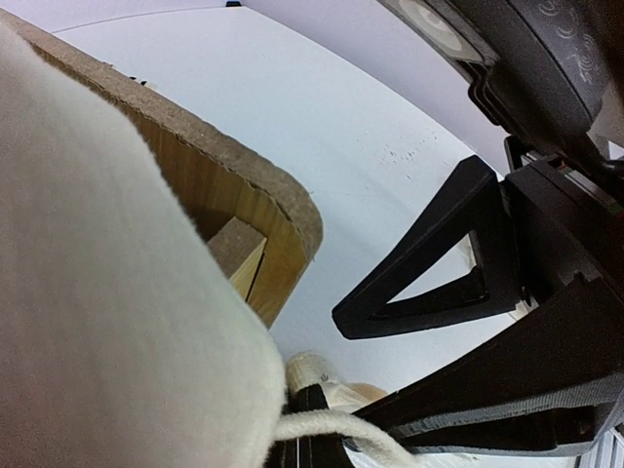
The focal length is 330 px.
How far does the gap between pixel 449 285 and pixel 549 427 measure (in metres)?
0.072

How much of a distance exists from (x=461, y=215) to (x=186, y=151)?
86mm

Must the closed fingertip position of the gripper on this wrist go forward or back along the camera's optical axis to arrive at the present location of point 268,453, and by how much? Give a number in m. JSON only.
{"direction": "back", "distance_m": 0.034}

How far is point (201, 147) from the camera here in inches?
2.83

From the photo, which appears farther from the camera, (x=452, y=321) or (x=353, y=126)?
(x=353, y=126)

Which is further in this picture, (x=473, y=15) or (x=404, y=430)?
(x=404, y=430)

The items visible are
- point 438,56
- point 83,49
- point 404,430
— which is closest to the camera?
point 404,430

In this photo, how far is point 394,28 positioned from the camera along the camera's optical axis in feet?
1.363

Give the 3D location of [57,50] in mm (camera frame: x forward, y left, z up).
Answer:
(82, 86, 62)

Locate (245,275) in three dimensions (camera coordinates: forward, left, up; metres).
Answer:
(0.076, 0.013, -0.011)

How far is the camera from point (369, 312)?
12.1 centimetres

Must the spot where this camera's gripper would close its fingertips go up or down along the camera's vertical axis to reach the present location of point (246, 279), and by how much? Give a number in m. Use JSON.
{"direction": "up", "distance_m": 0.040}

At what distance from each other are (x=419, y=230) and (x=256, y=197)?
6.3cm

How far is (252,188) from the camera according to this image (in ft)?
0.230

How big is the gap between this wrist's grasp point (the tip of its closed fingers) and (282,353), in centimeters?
6.9

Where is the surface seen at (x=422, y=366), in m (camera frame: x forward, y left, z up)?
(0.178, -0.072, -0.082)

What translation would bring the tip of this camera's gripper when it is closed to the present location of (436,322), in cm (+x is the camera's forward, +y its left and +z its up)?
(3.1, -5.5, 1.5)

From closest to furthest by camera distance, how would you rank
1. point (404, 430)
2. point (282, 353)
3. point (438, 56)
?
point (404, 430) < point (282, 353) < point (438, 56)

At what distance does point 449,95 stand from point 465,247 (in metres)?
0.262

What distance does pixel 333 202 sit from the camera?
0.244m

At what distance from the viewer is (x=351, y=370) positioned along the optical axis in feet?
0.541

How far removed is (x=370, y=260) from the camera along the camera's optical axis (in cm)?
21.8

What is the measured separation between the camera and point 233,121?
0.886ft

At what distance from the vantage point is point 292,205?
0.071 meters

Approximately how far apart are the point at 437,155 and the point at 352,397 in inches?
11.43

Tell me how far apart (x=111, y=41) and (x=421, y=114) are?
41.2 cm

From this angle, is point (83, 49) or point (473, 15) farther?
point (83, 49)
